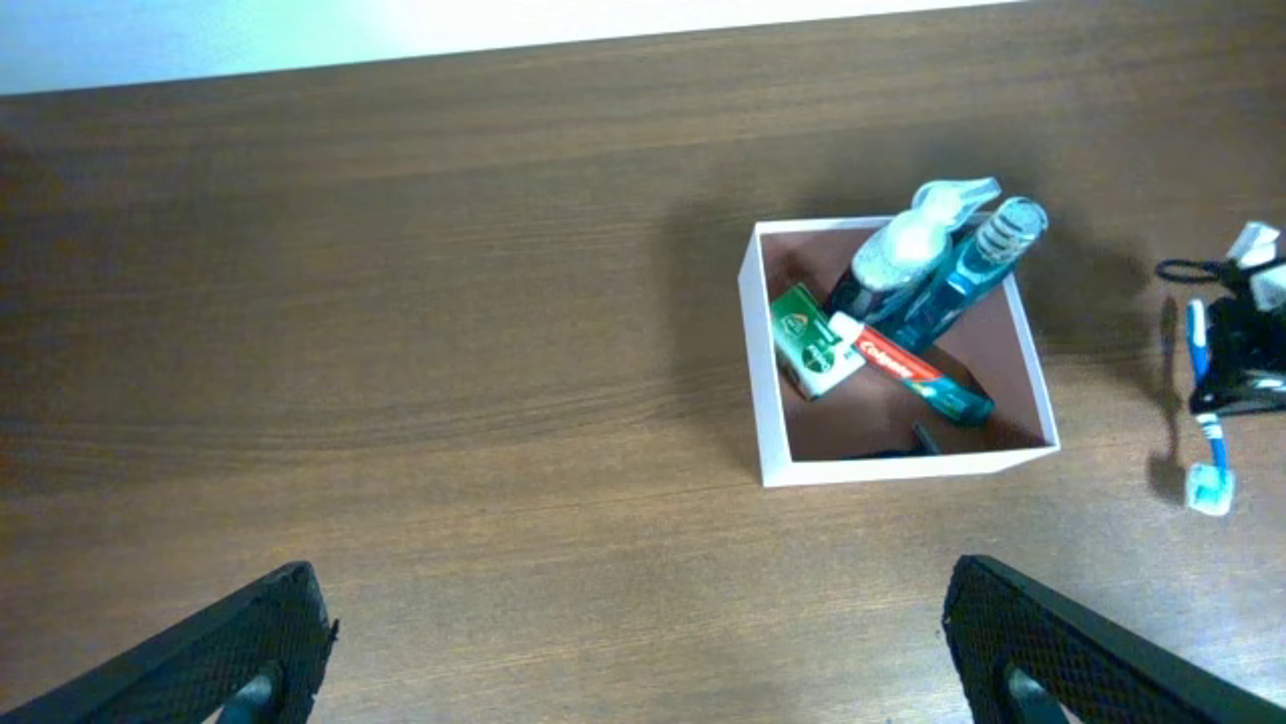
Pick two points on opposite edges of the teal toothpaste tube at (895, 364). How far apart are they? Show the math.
Actual size ≈ 14.6 cm
Edge pixels: (832, 327), (986, 419)
Size in pixels = √((986 - 832)² + (419 - 327)²) = 179 px
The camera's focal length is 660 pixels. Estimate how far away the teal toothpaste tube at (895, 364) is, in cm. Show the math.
Depth = focal length · actual size / size in pixels = 660 · 14.6 / 179 = 53.8 cm
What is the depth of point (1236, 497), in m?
0.530
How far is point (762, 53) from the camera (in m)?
0.684
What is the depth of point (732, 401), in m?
0.556
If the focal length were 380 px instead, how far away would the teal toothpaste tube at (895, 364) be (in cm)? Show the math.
Depth = focal length · actual size / size in pixels = 380 · 14.6 / 179 = 31.0 cm
